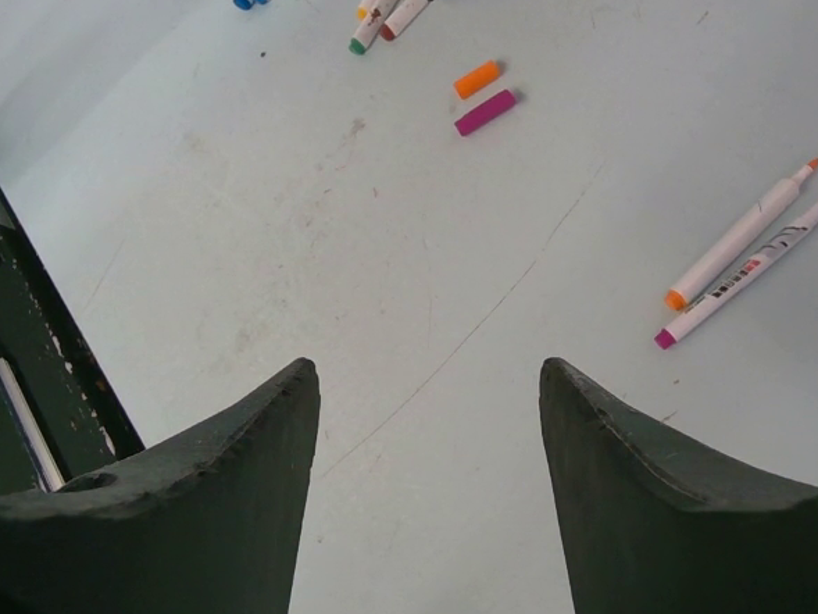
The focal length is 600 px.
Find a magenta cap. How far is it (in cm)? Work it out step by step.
Position in the image: (500, 103)
Edge pixels: (457, 129), (513, 94)
Size in pixels = √((513 − 457)² + (129 − 94)²) = 66 px
Actual size ≈ 4.2 cm
Depth = focal length × actual size / size in pixels = 600 × 4.2 / 66 = 38.2 cm
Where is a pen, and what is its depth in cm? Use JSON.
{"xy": [795, 232], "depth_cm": 31.4}
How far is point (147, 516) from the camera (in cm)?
6.2
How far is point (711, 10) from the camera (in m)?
0.366
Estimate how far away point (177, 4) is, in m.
0.523
